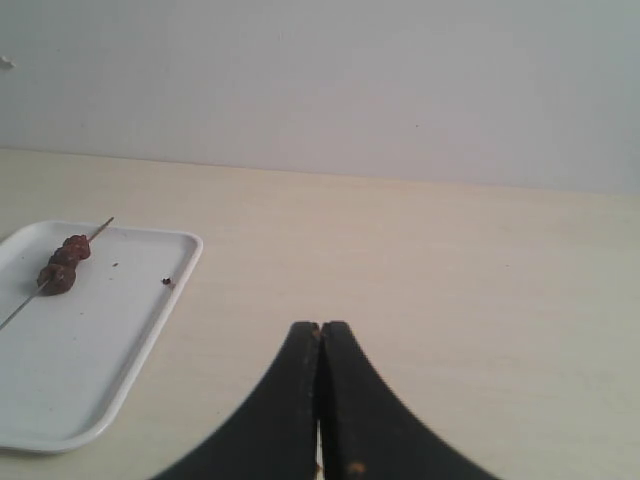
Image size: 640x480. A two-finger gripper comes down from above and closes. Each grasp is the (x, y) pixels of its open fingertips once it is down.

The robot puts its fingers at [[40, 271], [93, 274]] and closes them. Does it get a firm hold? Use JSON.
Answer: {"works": true}

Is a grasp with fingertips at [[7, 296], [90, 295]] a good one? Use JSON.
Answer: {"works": false, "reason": "slips"}

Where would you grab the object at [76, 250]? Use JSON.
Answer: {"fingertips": [[33, 266], [103, 271]]}

